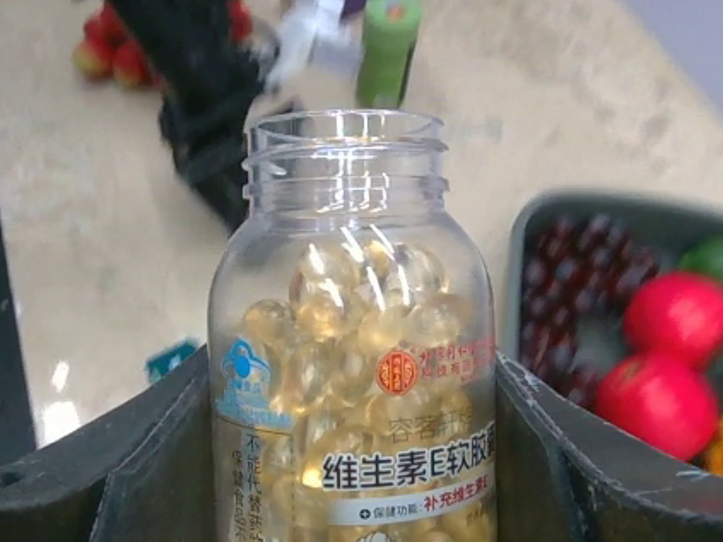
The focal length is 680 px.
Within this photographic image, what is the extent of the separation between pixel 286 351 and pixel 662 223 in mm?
538

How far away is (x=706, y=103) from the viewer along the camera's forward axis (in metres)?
0.715

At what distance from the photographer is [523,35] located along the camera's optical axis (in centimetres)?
74.6

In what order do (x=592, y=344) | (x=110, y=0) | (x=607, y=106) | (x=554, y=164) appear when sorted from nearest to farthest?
(x=110, y=0)
(x=592, y=344)
(x=554, y=164)
(x=607, y=106)

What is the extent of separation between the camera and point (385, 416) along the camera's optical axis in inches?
3.86

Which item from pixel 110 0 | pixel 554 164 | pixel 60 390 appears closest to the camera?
pixel 110 0

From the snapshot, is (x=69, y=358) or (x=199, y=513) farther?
(x=69, y=358)

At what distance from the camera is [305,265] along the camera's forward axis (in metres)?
0.103

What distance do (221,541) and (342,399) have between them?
0.119 ft

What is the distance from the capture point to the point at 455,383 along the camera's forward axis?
4.06 inches

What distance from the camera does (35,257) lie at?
1.792 feet

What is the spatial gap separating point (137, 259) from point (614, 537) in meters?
0.533

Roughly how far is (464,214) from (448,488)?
0.519m

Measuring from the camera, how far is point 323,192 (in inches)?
4.18

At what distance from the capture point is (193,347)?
0.497m

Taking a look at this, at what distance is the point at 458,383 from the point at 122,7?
1.264 feet

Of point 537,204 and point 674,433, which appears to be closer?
point 674,433

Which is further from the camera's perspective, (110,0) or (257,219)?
(110,0)

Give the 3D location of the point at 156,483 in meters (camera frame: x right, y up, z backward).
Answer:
(-0.026, -0.027, -0.086)

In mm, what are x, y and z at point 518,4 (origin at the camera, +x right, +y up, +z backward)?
(181, 307, -773)

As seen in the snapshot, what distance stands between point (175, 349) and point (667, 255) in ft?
1.367

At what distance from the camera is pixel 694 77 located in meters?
0.728

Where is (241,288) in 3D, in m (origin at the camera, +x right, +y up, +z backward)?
(-0.019, -0.003, -0.107)
